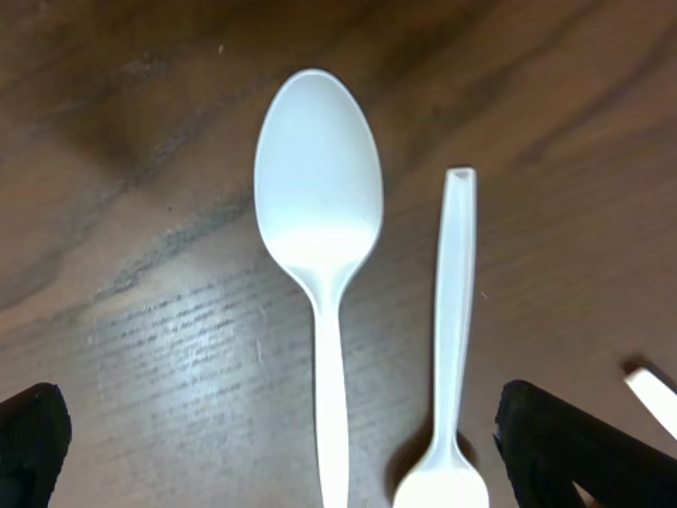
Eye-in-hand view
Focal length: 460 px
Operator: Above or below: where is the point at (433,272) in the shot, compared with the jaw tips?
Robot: Above.
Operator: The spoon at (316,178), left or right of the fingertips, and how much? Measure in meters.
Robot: Right 0.012 m.
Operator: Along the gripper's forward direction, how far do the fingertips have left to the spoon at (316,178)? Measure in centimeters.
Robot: About 5.7 cm.
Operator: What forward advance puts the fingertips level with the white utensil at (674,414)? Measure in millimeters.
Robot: About 58 mm.
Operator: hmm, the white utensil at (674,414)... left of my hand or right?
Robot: Right.
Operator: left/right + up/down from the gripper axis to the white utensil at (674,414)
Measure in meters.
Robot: Right 0.149 m and down 0.054 m.
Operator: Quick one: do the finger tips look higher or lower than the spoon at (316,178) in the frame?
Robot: Lower.
